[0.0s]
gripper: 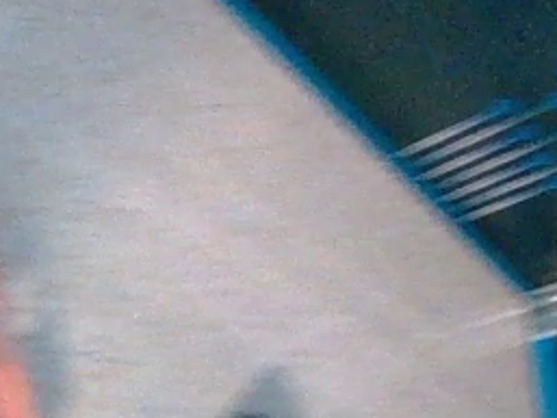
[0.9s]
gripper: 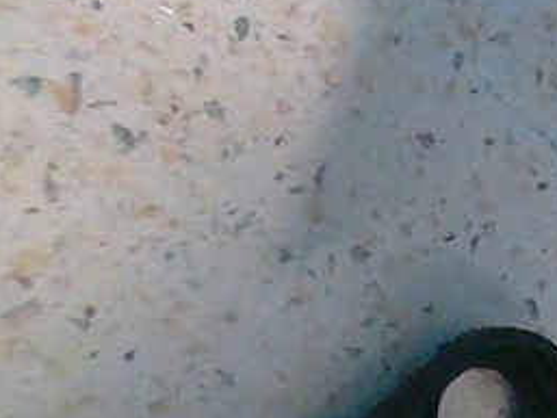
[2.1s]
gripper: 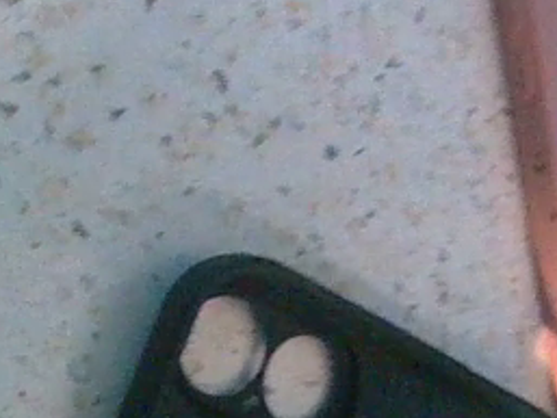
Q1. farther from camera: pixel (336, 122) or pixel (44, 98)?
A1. pixel (336, 122)

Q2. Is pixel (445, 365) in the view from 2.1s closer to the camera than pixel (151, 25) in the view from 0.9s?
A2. no

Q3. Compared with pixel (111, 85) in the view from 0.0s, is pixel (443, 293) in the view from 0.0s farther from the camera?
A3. yes

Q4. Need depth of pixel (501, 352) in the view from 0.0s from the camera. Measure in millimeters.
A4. 721 millimetres

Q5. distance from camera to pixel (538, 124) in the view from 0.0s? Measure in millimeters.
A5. 675 millimetres

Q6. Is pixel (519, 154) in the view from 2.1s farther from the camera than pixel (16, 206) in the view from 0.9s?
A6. yes

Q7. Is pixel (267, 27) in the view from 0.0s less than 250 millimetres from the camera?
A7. no

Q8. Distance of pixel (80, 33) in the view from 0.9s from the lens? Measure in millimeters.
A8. 126 millimetres

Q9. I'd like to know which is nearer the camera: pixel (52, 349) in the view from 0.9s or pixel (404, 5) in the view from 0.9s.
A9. pixel (52, 349) in the view from 0.9s

